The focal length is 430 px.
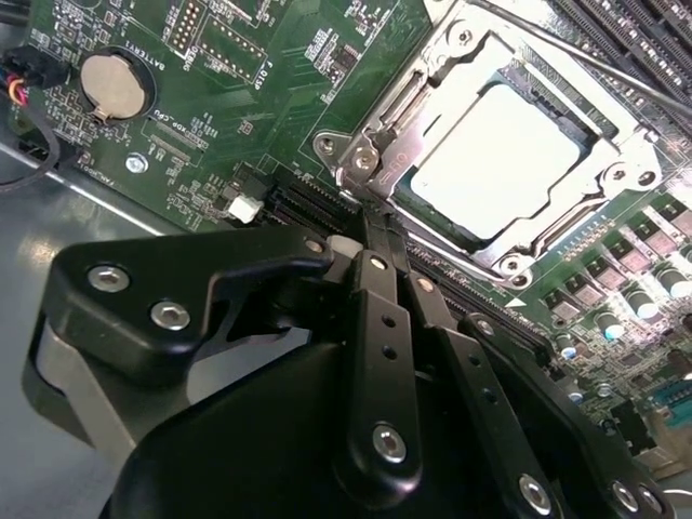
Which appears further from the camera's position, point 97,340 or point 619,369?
point 619,369

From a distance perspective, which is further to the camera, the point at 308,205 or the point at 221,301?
the point at 308,205

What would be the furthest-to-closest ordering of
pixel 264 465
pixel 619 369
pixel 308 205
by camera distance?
pixel 619 369, pixel 308 205, pixel 264 465

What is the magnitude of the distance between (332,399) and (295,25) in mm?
107

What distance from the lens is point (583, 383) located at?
0.675ft

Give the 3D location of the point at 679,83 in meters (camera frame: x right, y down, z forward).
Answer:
(0.100, -0.052, 0.126)

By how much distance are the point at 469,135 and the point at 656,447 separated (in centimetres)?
16.8

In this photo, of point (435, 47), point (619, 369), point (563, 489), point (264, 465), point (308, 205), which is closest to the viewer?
point (264, 465)

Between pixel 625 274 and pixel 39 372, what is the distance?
18.3 cm

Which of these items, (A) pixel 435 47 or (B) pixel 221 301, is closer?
(B) pixel 221 301

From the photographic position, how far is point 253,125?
0.473 feet

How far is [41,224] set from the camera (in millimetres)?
144

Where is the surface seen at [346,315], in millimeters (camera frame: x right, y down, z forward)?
(1, 13, 97)

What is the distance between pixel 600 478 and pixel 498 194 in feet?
0.298

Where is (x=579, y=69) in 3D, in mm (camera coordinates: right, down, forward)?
(70, -56, 126)

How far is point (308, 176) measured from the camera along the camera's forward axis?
0.154 meters

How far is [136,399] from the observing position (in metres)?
0.066

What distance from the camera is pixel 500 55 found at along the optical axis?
12.1 centimetres

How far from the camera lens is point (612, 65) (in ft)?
0.411

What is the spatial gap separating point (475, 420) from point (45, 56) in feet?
0.521

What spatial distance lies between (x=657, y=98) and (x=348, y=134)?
95mm

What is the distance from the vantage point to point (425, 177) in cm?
14.2

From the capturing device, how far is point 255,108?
14.1 cm
